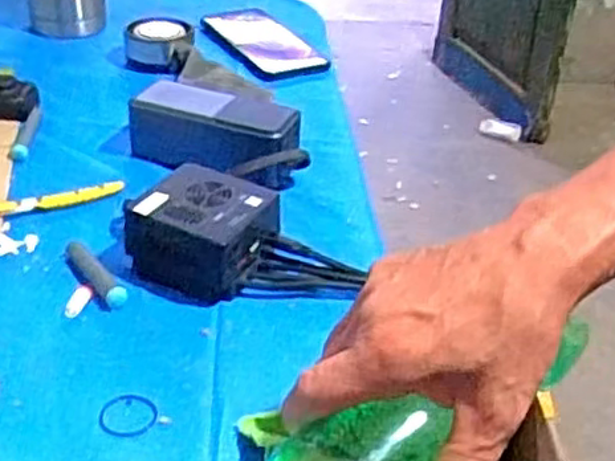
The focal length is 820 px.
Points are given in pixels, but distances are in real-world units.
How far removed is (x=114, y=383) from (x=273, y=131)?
0.235 m

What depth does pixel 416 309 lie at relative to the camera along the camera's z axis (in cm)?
34.6

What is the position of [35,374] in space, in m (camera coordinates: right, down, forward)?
(-0.150, 0.079, 0.457)

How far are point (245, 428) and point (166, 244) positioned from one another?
140 millimetres

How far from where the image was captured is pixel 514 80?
2061mm

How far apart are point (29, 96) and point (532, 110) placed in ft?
4.992

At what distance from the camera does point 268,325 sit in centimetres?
50.4

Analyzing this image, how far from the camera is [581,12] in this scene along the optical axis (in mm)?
1991

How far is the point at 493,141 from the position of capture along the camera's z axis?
1.932 m

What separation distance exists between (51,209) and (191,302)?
0.140 meters

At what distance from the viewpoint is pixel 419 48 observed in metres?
2.346

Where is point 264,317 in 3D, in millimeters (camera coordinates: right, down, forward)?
(-27, 54, 511)

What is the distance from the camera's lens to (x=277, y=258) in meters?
0.533

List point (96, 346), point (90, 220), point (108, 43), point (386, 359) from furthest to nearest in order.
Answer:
point (108, 43), point (90, 220), point (96, 346), point (386, 359)

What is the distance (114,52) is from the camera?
81.5 cm

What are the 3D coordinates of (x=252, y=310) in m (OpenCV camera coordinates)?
(-0.034, 0.050, 0.515)

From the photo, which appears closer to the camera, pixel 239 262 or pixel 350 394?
pixel 350 394

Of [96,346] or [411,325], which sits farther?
[96,346]

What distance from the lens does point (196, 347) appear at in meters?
0.487

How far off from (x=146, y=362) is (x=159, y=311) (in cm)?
4.4

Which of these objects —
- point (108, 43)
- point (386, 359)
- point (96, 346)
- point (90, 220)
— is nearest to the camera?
point (386, 359)

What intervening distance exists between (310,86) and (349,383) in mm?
478
